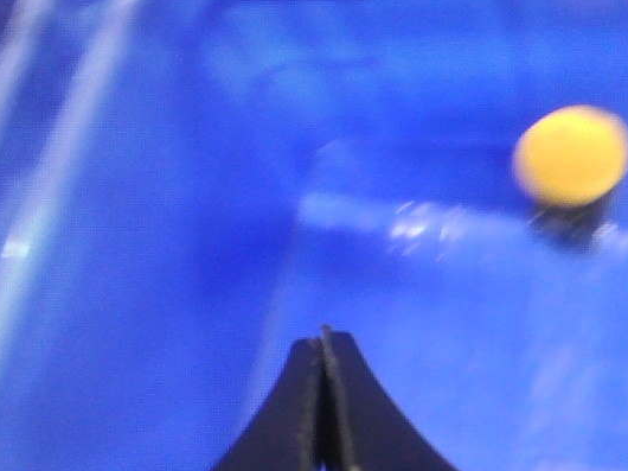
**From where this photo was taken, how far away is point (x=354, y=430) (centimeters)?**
8.0 centimeters.

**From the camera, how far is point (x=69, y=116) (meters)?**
0.226 meters.

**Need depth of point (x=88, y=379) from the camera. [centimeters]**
23.0 centimeters.

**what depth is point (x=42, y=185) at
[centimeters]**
22.0 centimeters.

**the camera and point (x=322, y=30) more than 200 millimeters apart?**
Yes.

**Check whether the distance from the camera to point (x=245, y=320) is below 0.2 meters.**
No.

